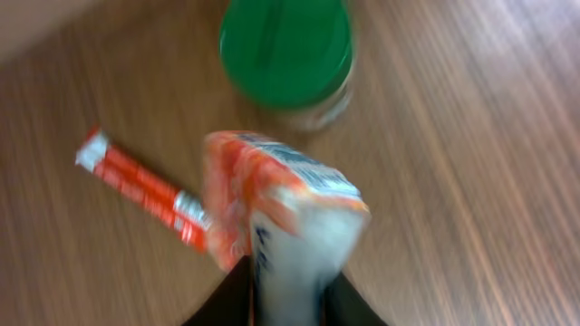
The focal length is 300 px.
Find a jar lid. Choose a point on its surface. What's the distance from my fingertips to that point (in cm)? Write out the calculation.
Where the fingertips would meet: at (286, 270), depth ~ 9.5 cm
Jar lid: at (285, 36), depth ~ 14.0 cm
Ahead = object depth - fingertip depth = 14.0 - 9.5 = 4.5 cm
Right of the fingertips ~ -0.1 cm
Down from the fingertips ~ -9.5 cm
Straight-line distance = sqrt(ahead**2 + right**2 + down**2) = sqrt(4.5**2 + (-0.1)**2 + (-9.5)**2) = 10.5 cm
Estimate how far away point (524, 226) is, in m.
0.188
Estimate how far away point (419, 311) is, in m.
0.201
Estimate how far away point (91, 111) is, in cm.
27.5
